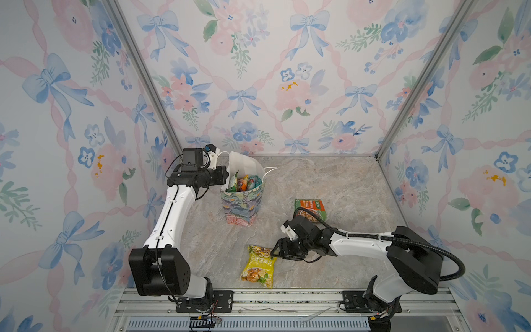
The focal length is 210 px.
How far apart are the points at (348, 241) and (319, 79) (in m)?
0.713
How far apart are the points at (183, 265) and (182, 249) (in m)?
0.480
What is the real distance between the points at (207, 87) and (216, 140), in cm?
31.6
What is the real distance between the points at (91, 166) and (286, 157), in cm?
88.3
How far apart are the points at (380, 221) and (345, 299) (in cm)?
39.6
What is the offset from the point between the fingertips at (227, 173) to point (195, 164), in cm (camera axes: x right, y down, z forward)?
-5.5, -2.5, -21.0
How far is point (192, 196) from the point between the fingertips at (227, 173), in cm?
28.5
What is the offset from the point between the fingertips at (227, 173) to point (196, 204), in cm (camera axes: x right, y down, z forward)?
-19.1, 14.9, 19.2
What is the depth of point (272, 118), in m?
1.085
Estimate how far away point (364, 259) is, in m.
0.858
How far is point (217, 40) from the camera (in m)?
0.807
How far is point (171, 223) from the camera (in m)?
0.466
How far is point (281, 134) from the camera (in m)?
1.159
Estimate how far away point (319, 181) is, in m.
1.114
